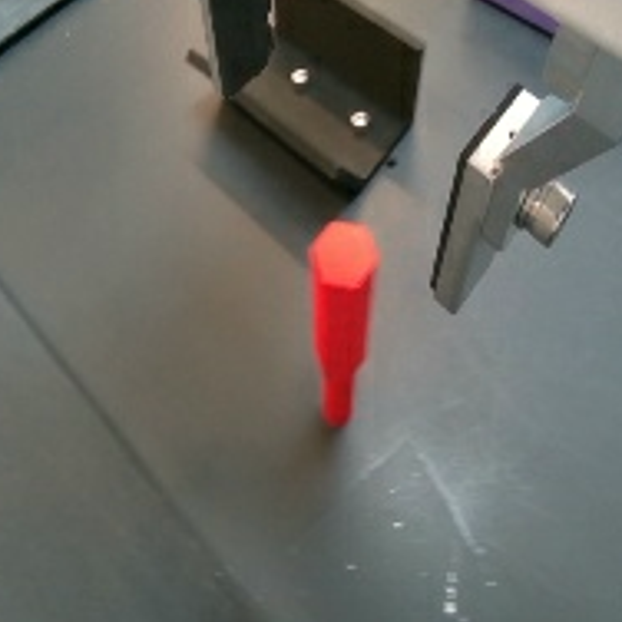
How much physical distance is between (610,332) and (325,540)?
6.82 inches

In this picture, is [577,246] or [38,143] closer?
[577,246]

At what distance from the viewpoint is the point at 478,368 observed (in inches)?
10.63

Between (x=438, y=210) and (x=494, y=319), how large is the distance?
0.062 meters

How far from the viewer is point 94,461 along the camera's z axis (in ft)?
0.762

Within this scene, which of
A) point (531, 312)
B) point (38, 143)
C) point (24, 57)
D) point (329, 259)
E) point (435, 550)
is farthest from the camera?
point (24, 57)

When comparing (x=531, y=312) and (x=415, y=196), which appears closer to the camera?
(x=531, y=312)

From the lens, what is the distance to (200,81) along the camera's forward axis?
0.359 m

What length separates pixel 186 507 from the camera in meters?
0.245

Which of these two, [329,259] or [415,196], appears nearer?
[329,259]

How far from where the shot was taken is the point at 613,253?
0.971 feet

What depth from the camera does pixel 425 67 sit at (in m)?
0.360

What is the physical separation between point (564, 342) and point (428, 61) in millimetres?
179

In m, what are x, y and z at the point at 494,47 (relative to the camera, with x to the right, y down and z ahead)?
(0.134, -0.144, 0.367)

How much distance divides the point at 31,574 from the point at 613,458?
9.97 inches

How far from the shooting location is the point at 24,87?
0.359 metres

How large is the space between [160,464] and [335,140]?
179 millimetres

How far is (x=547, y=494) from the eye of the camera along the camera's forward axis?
0.244m

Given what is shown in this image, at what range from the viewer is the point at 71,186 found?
0.323m

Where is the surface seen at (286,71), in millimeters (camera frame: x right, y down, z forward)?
(-17, -125, 351)

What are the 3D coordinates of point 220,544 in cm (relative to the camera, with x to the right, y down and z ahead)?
(-4.1, 7.9, 23.9)

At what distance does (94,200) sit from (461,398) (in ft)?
0.768

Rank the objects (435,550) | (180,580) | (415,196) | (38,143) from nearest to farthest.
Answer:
(180,580) < (435,550) < (415,196) < (38,143)
